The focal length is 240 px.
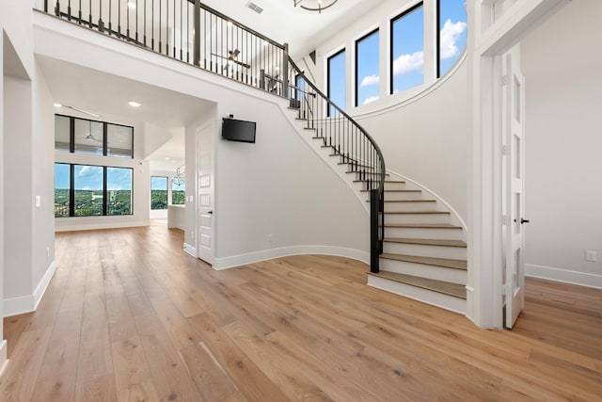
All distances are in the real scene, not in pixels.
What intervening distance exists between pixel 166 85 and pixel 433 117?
4385mm

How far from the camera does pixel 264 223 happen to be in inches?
172

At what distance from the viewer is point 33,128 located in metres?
2.45

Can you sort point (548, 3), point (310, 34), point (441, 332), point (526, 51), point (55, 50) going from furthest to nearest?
1. point (310, 34)
2. point (526, 51)
3. point (55, 50)
4. point (441, 332)
5. point (548, 3)

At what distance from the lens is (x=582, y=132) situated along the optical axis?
3.03 meters

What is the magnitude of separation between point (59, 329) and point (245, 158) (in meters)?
2.96

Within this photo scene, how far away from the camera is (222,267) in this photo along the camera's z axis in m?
3.80

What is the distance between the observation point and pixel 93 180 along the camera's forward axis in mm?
8695

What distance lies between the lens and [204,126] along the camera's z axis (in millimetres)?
4246

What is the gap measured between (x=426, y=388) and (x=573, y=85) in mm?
4095

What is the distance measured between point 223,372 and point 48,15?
3.84 meters

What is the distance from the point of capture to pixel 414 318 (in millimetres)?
2250

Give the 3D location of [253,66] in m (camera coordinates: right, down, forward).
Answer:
(-1.83, -5.19, 9.36)

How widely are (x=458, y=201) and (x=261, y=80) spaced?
13.7ft

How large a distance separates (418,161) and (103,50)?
5067 mm

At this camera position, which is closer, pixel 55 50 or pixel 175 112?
pixel 55 50

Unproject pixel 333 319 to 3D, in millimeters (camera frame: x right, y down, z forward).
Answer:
(299, 1094, 2238)

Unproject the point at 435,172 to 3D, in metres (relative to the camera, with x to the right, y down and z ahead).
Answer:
(2.43, -0.51, 4.39)

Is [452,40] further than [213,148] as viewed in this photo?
Yes

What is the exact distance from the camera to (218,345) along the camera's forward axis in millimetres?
1843

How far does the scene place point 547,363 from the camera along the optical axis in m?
1.63

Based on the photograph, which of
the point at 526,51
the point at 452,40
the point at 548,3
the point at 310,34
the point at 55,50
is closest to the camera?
the point at 548,3
